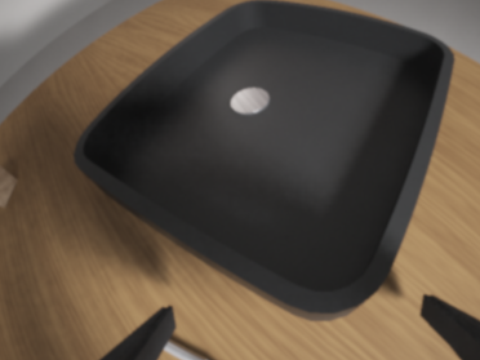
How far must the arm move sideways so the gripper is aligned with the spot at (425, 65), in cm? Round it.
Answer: right: 11
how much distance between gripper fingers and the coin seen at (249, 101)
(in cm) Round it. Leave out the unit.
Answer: 14
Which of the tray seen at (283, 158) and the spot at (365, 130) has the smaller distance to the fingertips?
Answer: tray seen at (283, 158)
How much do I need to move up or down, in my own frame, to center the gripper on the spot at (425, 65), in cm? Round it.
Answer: up: 14
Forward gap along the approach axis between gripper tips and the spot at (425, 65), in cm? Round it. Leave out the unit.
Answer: 10
